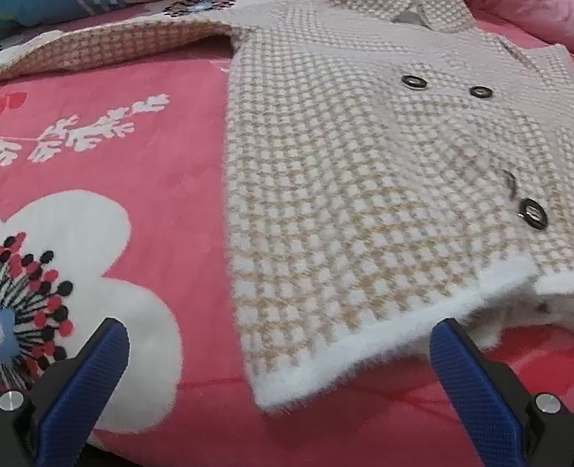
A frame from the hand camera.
**the depth at the pink sheet at (33, 153)?**
around 27.6cm

**Is the camera closer to pixel (34, 219) than to pixel (371, 55)?**
yes

**What's the depth of pixel (408, 158) in this frame?**
around 26.0cm

**What is the distance between the camera and pixel (210, 327)?**
around 19.7cm

